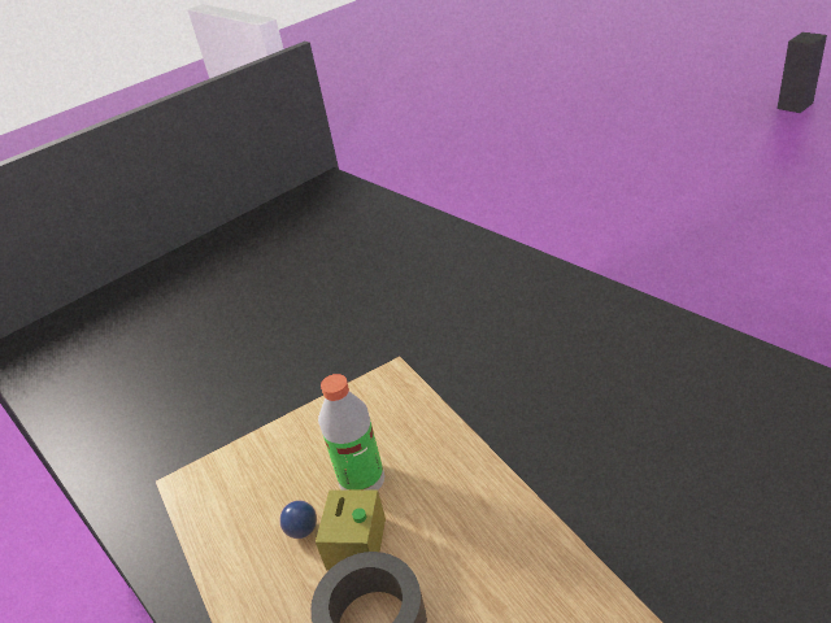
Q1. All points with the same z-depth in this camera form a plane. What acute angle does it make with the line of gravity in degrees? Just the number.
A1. 37

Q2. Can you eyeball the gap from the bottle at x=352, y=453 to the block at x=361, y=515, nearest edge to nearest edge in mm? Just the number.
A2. 29

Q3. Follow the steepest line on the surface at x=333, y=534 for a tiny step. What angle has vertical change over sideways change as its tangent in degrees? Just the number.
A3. 0

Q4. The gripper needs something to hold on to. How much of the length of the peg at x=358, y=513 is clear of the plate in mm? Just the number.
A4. 7

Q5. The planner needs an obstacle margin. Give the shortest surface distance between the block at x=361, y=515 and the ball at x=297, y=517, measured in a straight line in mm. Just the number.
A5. 19

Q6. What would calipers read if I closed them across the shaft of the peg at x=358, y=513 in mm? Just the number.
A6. 15

